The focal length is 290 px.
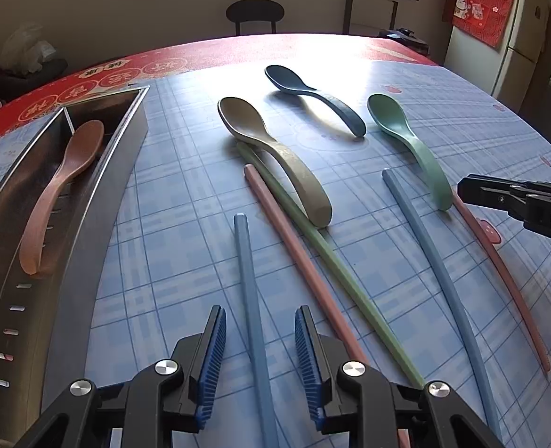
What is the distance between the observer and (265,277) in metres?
0.145

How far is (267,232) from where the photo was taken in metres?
0.165

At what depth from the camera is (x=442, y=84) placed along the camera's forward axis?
411mm

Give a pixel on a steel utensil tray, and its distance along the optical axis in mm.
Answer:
[106, 228], 148 mm

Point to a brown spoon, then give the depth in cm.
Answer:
[46, 197], 14.9 cm

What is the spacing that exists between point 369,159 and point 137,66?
402 millimetres

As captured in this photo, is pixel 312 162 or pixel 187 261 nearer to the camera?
pixel 187 261

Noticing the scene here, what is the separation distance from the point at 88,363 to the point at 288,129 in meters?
0.227

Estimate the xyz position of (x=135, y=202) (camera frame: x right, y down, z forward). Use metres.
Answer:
(-0.092, -0.015, 0.176)

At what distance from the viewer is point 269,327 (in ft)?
0.418

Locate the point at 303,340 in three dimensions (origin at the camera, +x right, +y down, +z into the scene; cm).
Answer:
(1.0, 4.2, 9.9)

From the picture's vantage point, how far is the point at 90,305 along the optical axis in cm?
11.9

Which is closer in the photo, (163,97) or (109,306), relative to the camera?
(109,306)

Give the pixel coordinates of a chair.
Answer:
(255, 13)

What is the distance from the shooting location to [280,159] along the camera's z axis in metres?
0.182

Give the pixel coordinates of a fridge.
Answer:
(511, 49)

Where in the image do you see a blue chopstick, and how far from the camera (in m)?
(256,331), 0.124 m

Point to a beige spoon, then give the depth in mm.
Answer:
(299,172), 173 mm

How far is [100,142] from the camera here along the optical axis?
0.202 metres

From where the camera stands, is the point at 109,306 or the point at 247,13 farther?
the point at 247,13

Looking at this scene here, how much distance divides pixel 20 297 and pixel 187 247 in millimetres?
114

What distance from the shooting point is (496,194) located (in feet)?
0.487
